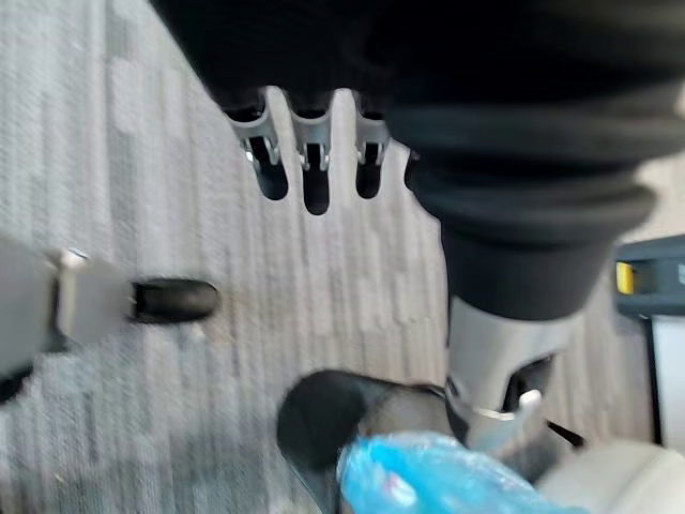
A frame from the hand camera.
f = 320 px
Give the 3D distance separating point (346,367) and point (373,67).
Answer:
59.9 centimetres.
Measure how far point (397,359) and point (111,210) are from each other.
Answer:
55.4 centimetres.
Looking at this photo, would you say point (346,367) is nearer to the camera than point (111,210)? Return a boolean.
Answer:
False
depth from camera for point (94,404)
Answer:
44.2 centimetres.
